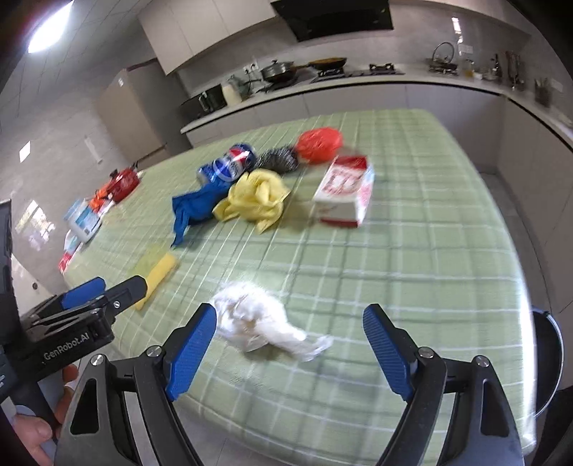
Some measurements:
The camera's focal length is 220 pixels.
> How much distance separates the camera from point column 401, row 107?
~118.2 centimetres
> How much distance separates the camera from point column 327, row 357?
~15.6 centimetres
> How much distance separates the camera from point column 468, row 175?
~22.5 centimetres
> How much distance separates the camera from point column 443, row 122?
~112.6 centimetres
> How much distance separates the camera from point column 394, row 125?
~37.6 centimetres
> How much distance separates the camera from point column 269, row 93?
~145.8 centimetres
